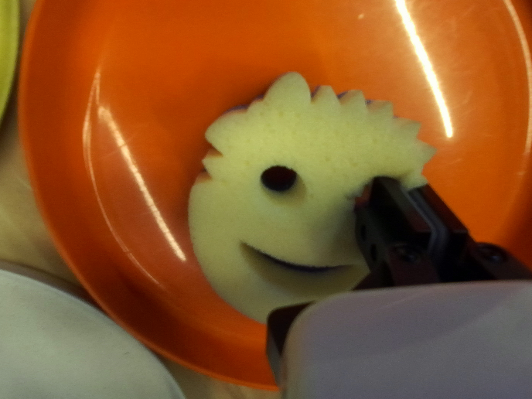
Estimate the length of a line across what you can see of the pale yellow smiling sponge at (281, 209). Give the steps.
Real size ≈ 10.1 cm
Opposite edges: (224, 299), (358, 91)
Size in pixels = sqrt((358 - 224)^2 + (299 - 91)^2) = 247 px
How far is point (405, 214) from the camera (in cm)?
12.4
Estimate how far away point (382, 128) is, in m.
0.138
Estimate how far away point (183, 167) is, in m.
0.190
